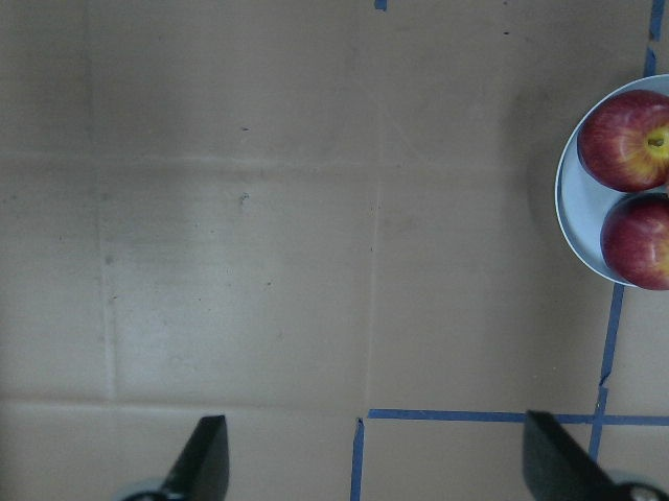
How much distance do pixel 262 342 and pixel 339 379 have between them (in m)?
0.08

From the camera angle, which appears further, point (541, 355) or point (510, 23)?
point (541, 355)

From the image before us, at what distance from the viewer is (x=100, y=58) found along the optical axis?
1.356ft

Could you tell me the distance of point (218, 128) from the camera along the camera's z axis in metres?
0.42

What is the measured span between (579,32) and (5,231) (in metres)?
0.54

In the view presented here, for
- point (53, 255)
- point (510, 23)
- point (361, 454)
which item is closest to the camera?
point (510, 23)

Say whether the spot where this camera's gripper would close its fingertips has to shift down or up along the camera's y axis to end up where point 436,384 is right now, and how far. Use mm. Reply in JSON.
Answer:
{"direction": "down", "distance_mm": 71}

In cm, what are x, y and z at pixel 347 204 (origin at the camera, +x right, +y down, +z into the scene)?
(1.1, -4.3, 43.7)

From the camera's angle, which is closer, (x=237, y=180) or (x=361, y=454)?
(x=237, y=180)

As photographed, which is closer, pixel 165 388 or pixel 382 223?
pixel 382 223

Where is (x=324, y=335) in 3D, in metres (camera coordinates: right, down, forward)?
(-0.011, 0.080, 0.462)

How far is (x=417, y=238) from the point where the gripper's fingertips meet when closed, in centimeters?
29.8

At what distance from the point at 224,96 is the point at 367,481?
1.302 ft

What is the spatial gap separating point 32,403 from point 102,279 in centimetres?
15.0

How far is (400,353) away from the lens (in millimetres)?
465

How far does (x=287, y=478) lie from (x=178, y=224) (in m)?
0.28

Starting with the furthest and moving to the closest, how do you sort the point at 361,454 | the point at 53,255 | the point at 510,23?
1. the point at 361,454
2. the point at 53,255
3. the point at 510,23

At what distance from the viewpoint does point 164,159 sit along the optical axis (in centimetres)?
43.0

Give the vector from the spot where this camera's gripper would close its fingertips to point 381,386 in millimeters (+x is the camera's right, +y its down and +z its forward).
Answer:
(32, 73, 311)

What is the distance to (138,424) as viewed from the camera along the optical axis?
0.48m

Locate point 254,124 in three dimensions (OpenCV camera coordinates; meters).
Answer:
(-0.071, -0.111, 0.424)

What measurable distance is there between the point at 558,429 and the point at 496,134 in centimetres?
34.0

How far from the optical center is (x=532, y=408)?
475 mm

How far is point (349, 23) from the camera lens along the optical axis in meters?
0.41

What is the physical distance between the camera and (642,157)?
1.170 feet

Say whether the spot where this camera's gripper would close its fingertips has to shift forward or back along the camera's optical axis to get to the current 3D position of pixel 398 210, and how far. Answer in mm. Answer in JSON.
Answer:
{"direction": "forward", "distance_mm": 278}

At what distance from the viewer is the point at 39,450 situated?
0.48m
